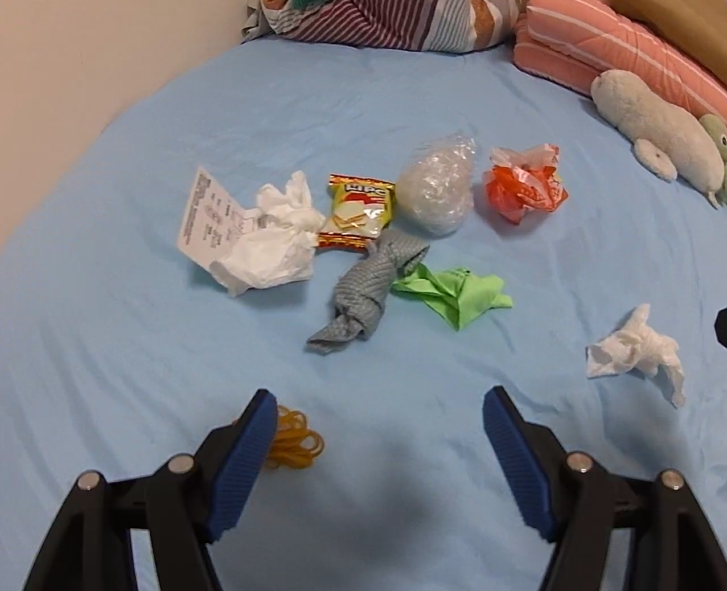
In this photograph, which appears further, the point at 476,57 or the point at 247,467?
the point at 476,57

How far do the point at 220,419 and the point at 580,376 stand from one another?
0.852ft

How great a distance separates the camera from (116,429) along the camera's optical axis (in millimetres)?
201

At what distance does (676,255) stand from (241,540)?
499mm

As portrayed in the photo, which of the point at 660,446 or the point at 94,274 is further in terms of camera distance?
the point at 94,274

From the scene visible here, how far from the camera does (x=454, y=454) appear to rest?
7.75 inches

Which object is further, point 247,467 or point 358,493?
point 358,493

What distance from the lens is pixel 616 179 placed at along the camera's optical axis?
350mm

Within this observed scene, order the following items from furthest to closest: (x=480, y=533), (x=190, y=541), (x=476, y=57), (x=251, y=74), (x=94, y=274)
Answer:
(x=476, y=57)
(x=251, y=74)
(x=94, y=274)
(x=480, y=533)
(x=190, y=541)

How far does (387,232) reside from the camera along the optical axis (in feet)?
0.869

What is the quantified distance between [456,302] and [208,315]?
0.616 feet

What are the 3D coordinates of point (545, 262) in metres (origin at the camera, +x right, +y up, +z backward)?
(0.159, 0.030, -0.276)

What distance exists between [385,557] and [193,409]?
0.158 m

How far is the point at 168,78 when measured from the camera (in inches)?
21.62

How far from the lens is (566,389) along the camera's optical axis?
21.5 cm

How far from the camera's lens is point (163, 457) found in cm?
19.3

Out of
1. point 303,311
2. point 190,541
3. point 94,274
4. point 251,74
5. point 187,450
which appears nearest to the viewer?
point 190,541

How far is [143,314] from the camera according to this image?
0.254 metres

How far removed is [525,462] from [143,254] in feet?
1.125

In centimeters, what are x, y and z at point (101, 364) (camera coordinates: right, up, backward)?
(-22.1, -5.6, -22.9)

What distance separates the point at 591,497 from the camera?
56 mm

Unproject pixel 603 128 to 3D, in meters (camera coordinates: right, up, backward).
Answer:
(0.391, 0.281, -0.427)

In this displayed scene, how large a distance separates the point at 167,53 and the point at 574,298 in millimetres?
817
